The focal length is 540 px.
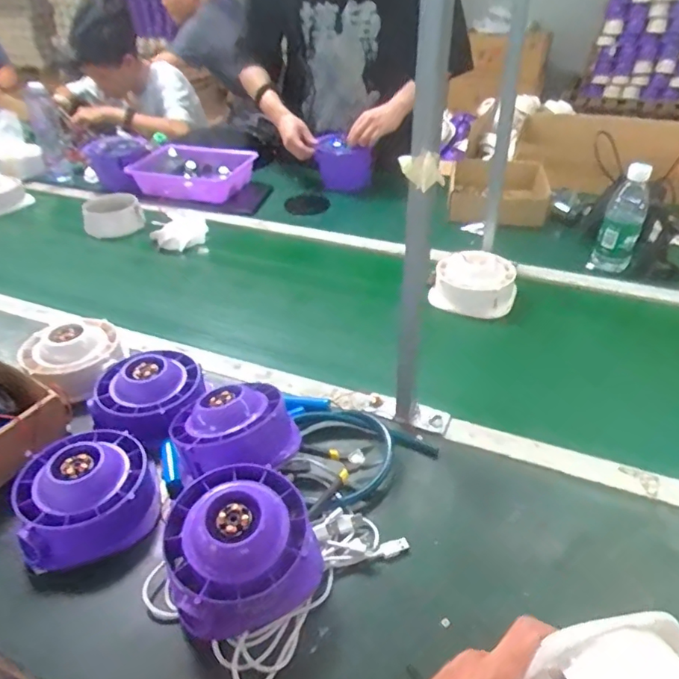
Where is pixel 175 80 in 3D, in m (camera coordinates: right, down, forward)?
(-0.634, -1.005, 2.070)

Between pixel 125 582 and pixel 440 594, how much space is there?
0.298 metres

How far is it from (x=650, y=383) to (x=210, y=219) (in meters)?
0.951

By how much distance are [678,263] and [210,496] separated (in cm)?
91.1

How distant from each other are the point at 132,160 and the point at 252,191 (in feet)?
1.329

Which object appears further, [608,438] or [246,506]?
[608,438]

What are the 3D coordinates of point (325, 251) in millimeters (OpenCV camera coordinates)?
(-29, -177, 1080)

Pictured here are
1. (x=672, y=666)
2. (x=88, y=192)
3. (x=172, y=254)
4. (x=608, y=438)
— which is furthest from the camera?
(x=88, y=192)

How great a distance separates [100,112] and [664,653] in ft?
6.911

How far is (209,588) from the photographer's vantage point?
0.450m

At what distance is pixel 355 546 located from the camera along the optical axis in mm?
538

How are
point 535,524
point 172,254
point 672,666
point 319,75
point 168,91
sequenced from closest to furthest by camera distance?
point 672,666 < point 535,524 < point 172,254 < point 319,75 < point 168,91

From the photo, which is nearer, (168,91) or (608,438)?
(608,438)

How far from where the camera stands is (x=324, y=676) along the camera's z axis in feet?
1.483

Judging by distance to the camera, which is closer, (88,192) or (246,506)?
(246,506)

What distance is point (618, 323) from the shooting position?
872mm

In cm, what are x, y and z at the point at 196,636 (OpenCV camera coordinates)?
(-12.3, 25.5, 46.1)

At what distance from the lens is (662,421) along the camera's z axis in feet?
2.811

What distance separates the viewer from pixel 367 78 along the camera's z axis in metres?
1.354

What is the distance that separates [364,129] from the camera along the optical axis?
50.39 inches

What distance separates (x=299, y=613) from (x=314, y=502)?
0.112m

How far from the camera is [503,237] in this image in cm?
114.7

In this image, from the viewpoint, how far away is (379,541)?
545mm
